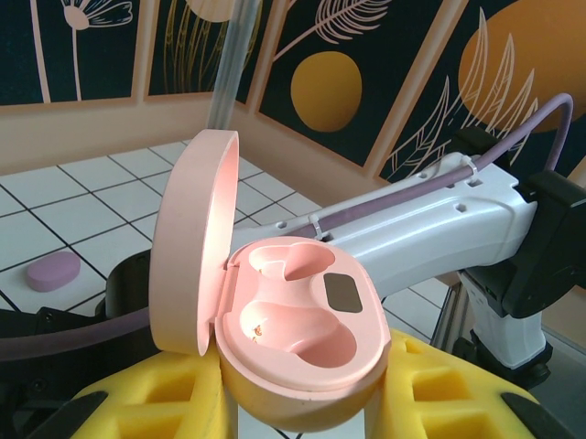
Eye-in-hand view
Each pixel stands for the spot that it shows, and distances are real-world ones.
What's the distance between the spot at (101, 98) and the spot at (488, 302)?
70 cm

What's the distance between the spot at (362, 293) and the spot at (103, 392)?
6 cm

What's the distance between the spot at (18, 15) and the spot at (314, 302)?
64 cm

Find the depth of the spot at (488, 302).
28 cm

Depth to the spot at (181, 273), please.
7 cm

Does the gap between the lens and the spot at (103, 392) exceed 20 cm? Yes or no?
no

